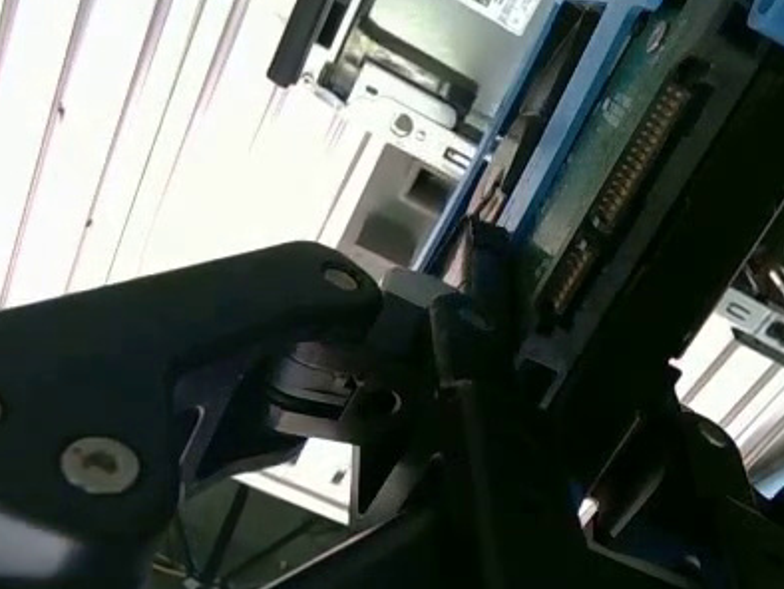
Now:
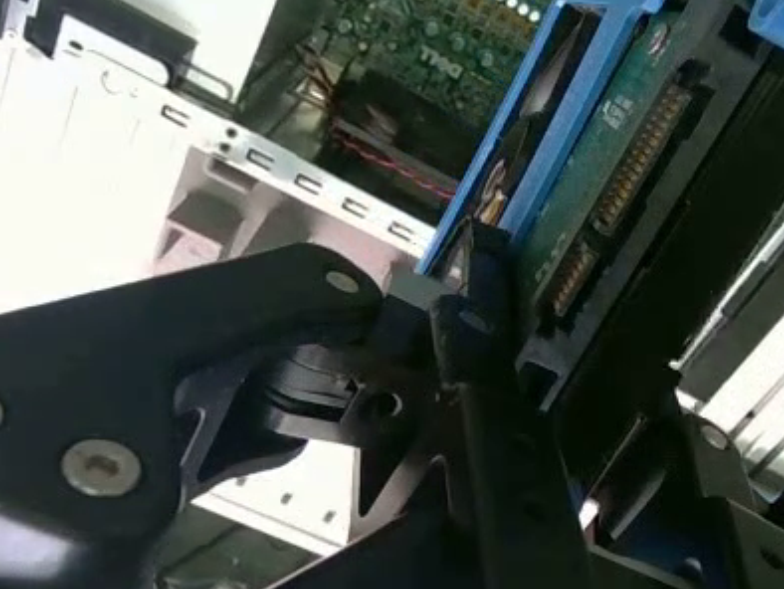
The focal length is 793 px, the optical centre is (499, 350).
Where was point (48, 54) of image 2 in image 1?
[342, 98]
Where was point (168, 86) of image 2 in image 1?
[454, 130]
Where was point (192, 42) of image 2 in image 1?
[476, 88]
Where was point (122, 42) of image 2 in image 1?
[417, 89]
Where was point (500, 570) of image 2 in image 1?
on the gripper
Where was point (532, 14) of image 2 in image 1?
hidden
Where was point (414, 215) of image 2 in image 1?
hidden
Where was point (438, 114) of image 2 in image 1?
hidden
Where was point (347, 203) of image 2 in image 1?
hidden
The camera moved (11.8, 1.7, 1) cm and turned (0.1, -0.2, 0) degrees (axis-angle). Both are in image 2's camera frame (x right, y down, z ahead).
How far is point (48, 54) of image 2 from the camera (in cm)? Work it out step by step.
Same point in image 1: (342, 98)
Lens distortion: small
With the camera's turn undone = (342, 98) rotated by (-0.1, 0.2, 0) degrees = (345, 100)
Disparity in x = 345 - 48 = 297 px
Pixels from centre = 345 - 499 = -154 px
Depth = (focal length · move right - pixels from centre · move ahead) / disparity = (793 · 11.8 - (-154) · 1) / 297 = (9357.4 - (-154)) / 297 = 9511.4 / 297 = 32.0 cm
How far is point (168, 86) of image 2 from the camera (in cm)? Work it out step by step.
Same point in image 1: (454, 130)
Lens distortion: small
With the camera's turn undone = (454, 130) rotated by (-0.1, 0.2, 0) degrees = (457, 132)
Disparity in x = 457 - 168 = 289 px
Pixels from centre = 457 - 499 = -42 px
Depth = (focal length · move right - pixels from centre · move ahead) / disparity = (793 · 11.8 - (-42) · 1) / 289 = (9357.4 - (-42)) / 289 = 9399.4 / 289 = 32.5 cm
